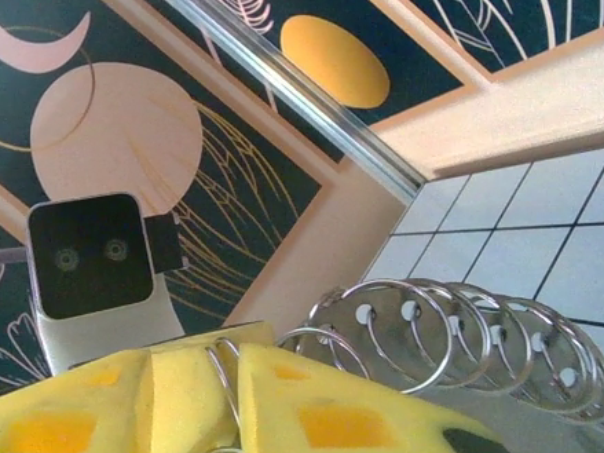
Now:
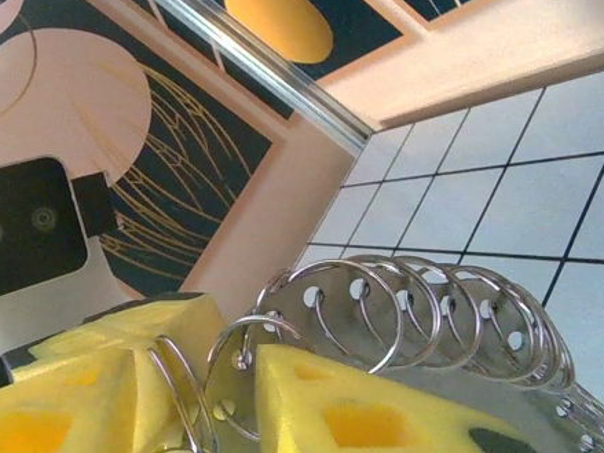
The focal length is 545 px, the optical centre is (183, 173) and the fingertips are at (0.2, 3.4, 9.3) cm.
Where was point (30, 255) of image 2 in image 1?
[102, 282]
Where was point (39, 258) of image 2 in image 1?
[109, 286]
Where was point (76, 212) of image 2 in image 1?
[146, 247]
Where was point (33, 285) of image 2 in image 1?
[102, 311]
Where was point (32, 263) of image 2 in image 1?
[103, 290]
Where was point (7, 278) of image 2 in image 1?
[79, 302]
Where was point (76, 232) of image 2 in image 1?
[144, 265]
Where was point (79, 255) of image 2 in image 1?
[145, 287]
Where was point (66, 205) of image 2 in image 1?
[137, 239]
